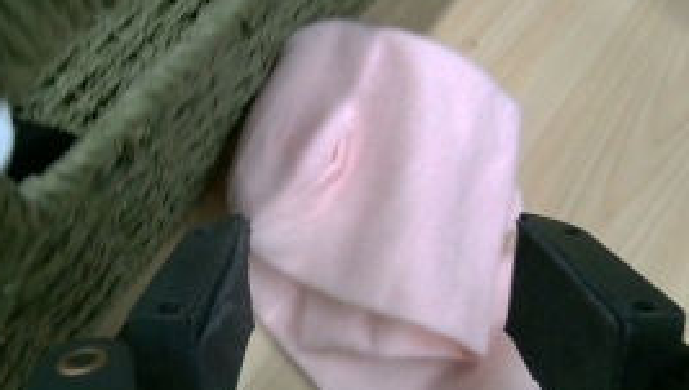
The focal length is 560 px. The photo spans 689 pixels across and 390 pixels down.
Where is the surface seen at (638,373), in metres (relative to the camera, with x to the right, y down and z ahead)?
(0.037, 0.023, 0.071)

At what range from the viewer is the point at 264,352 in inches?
6.46

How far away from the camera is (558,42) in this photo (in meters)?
0.232

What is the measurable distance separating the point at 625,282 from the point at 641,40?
0.658ft

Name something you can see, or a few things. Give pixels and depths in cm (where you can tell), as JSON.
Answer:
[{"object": "basket", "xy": [156, 55]}, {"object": "pink sock", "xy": [388, 184], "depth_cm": 17.6}]

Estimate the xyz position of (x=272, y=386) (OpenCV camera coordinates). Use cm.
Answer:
(-2.1, 5.6, 16.1)

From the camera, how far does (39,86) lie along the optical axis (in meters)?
0.172

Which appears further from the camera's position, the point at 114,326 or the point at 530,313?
the point at 114,326

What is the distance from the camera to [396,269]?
0.169m

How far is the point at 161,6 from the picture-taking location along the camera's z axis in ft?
0.626

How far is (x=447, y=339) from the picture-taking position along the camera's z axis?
0.557ft

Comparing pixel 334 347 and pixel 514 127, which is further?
pixel 514 127

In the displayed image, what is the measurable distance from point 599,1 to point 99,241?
0.736ft

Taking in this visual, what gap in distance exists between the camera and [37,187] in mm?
92

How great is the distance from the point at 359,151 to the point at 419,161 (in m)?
0.019

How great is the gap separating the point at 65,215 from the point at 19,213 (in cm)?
1.4

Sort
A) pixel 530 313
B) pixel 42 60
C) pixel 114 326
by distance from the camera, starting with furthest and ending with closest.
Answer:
pixel 114 326 > pixel 530 313 > pixel 42 60

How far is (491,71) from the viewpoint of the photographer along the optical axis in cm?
21.9
